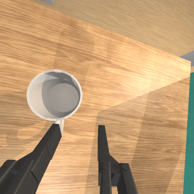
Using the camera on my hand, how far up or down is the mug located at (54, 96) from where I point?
up: 0.6 centimetres
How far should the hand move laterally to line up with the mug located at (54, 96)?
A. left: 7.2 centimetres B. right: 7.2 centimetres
A
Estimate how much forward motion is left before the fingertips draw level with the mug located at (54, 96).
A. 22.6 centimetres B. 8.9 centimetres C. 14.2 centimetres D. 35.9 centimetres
B
